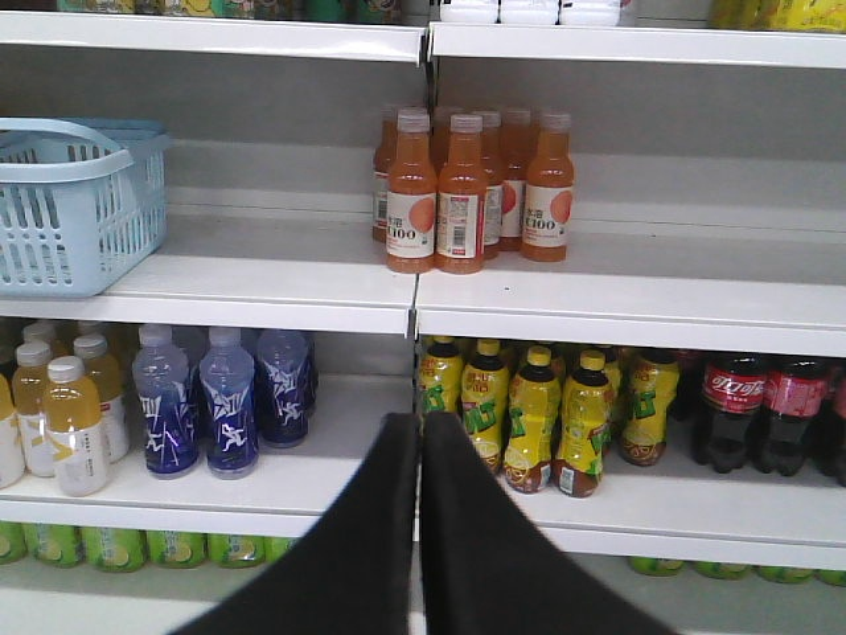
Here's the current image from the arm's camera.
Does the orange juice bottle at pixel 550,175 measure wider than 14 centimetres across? no
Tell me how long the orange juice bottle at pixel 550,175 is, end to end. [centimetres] 19.9 centimetres
